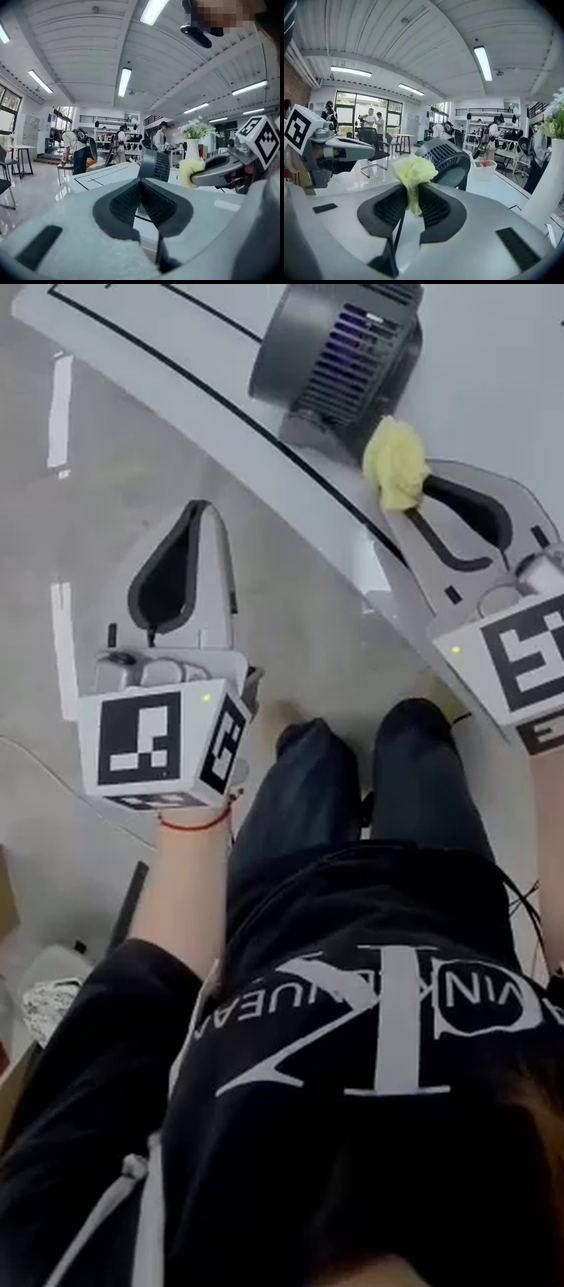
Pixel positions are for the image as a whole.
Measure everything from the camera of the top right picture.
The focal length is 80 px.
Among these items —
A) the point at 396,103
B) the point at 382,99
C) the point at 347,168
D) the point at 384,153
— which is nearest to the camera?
the point at 347,168

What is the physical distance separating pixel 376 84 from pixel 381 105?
3.689 ft

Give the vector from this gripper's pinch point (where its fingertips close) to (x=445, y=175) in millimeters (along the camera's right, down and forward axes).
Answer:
(67, 21, 63)

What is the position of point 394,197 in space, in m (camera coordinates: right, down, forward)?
(-0.030, 0.063, 0.076)

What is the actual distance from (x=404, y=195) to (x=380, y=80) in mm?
3799

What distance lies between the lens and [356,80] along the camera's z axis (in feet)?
7.263

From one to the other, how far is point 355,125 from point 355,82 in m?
1.908

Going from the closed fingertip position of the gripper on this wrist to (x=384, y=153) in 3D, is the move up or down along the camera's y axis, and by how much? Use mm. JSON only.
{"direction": "down", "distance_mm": 240}

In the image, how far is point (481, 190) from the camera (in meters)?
0.291

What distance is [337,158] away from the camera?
0.106 m

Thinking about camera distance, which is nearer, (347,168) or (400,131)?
(347,168)

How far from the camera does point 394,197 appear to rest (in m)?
0.076

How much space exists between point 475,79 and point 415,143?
14.068ft

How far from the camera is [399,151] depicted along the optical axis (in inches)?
124.87

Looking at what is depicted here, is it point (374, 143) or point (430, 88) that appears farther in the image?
point (430, 88)

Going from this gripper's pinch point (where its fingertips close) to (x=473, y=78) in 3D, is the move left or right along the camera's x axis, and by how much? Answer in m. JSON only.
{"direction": "right", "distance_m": 1.680}

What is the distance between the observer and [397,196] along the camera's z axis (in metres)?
0.080

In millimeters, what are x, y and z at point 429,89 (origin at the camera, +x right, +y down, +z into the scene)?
(250, -2050, 3107)

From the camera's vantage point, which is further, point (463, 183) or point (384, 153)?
point (384, 153)

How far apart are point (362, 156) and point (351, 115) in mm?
4251

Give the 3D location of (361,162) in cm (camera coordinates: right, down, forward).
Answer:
(-170.8, 64.0, 187.3)

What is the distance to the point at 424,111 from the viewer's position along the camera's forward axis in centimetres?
534.6

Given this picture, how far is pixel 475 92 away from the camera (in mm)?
3043

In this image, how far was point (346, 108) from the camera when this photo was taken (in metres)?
2.562

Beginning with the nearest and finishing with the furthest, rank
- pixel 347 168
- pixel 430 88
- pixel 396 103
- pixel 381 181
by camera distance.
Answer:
pixel 347 168 → pixel 381 181 → pixel 430 88 → pixel 396 103

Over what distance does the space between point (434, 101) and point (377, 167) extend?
419.7 centimetres

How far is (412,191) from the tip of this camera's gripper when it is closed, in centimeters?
1.7
